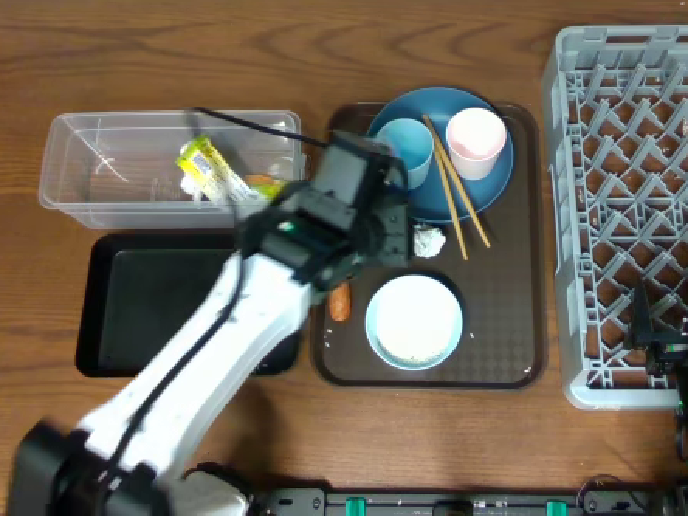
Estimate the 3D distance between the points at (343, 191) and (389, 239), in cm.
13.4
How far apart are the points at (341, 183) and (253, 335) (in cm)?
15.7
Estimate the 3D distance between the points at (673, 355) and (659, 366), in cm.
3.3
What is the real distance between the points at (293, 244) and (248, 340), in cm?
8.8
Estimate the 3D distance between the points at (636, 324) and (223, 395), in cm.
42.4
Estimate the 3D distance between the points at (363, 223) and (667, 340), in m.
0.321
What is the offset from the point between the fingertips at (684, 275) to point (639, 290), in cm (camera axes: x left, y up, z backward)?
5.3, -1.5, 1.5
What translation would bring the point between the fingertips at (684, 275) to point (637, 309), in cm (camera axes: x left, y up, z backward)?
6.1, -3.3, 3.3
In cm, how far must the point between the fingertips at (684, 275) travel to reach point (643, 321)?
8.7
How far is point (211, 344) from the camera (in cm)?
47.3
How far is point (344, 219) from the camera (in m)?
0.589
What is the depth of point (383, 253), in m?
0.712
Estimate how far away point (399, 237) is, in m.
0.706
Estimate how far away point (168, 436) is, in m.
0.429
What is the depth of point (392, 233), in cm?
70.7
